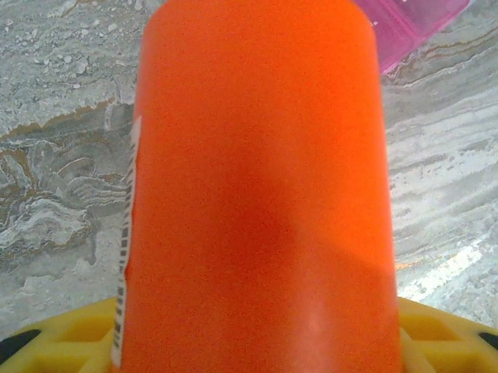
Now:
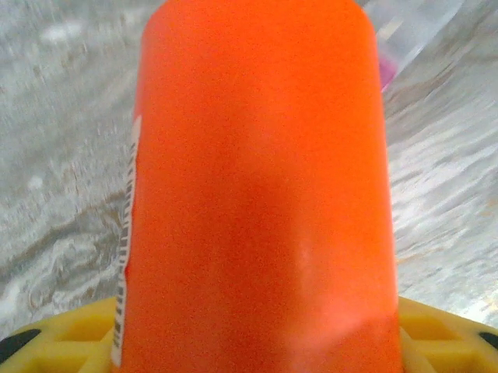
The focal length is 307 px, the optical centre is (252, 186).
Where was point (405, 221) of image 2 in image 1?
[415, 217]
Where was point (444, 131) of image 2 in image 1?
[481, 110]
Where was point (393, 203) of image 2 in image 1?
[403, 195]
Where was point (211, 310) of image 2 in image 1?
moved
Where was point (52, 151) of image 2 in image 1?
out of view
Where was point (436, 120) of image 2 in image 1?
[473, 93]
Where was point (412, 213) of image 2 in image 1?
[427, 207]
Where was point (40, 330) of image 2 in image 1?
on the gripper
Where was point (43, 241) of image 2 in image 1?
out of view
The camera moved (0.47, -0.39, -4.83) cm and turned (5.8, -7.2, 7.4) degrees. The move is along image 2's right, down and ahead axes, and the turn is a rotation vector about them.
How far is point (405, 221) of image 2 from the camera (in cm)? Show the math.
Same point in image 1: (415, 217)
Lens distortion: small
With the camera's turn undone = (415, 217) rotated by (-5.8, 7.2, -7.4) degrees = (476, 227)
Parallax in x = 476 − 405 = 71 px
Pixels from centre = 476 − 252 = 224 px
Depth = (focal length × move right − pixels from centre × move ahead) ÷ parallax = (307 × 0.47 − 224 × (-4.83)) ÷ 71 = (144.29 − (-1081.92)) ÷ 71 = 1226.21 ÷ 71 = 17.3 cm
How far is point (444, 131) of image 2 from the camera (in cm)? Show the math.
Same point in image 1: (481, 110)
Lens distortion: small
With the camera's turn undone = (481, 110) rotated by (-5.8, 7.2, -7.4) degrees = (529, 102)
Parallax in x = 529 − 444 = 85 px
Pixels from centre = 529 − 252 = 277 px
Depth = (focal length × move right − pixels from centre × move ahead) ÷ parallax = (307 × 0.47 − 277 × (-4.83)) ÷ 85 = (144.29 − (-1337.91)) ÷ 85 = 1482.2 ÷ 85 = 17.4 cm
